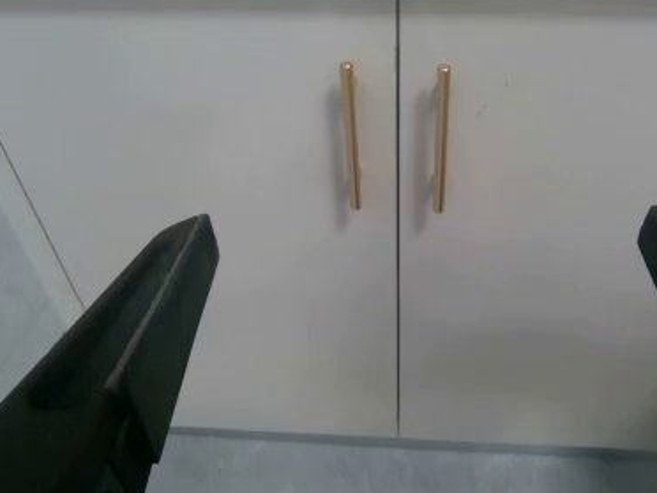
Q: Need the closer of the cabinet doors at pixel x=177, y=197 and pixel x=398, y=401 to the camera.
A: The cabinet doors at pixel x=177, y=197
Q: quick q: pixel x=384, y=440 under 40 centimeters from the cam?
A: No
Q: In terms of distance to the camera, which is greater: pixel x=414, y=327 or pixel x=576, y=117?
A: Pixel x=414, y=327
